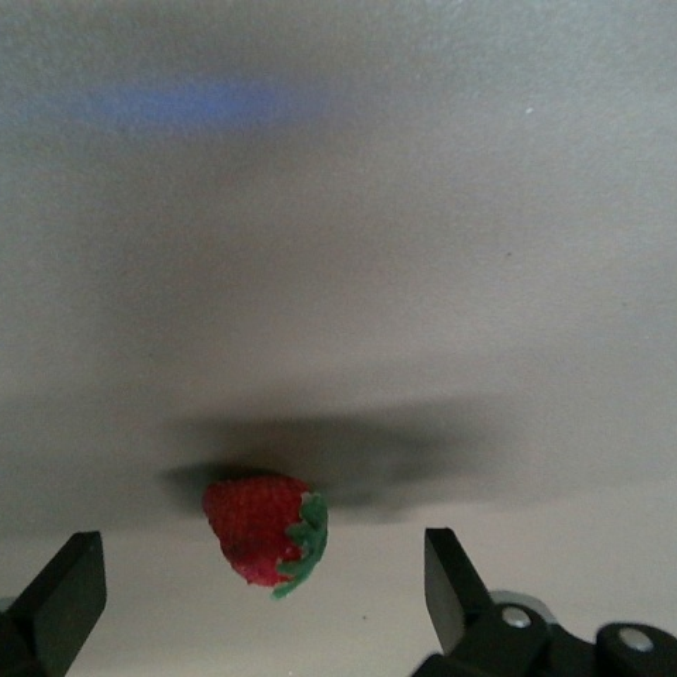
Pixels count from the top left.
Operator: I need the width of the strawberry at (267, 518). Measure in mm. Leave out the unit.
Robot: 30
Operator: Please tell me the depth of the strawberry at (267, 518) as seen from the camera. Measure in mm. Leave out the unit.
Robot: 142
